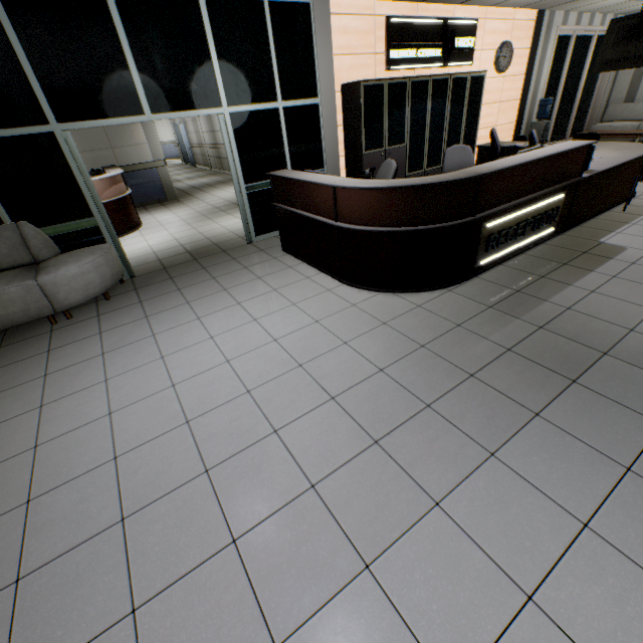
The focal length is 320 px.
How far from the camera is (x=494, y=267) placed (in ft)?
13.3

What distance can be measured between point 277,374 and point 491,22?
8.78 metres

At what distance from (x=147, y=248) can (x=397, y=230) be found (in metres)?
5.07

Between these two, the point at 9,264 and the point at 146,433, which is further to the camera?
the point at 9,264

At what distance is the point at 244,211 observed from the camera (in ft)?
18.2

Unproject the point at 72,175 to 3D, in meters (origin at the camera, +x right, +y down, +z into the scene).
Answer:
(-3.21, -1.89, 4.15)

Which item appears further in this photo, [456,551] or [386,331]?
[386,331]

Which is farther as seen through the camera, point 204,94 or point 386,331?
point 204,94

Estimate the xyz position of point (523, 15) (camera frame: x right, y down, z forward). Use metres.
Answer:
(4.52, -6.82, 7.17)

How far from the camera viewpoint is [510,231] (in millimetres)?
3953

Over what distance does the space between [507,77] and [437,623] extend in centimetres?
1030

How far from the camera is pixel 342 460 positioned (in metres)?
2.05

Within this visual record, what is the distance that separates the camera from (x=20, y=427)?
8.44ft

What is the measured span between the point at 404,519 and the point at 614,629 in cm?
87

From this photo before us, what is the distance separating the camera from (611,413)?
214 centimetres

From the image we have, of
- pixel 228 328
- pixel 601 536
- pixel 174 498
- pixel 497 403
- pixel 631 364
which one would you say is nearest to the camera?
pixel 601 536

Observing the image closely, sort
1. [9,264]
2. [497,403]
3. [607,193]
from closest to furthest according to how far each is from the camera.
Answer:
1. [497,403]
2. [9,264]
3. [607,193]

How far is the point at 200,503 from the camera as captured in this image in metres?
1.91

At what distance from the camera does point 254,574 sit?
1584mm

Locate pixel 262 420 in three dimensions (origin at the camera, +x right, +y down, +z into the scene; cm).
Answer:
(-44, 73, 238)

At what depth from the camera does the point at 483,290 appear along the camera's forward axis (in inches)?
143

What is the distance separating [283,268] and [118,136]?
25.4 feet

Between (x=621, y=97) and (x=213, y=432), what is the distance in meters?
15.3
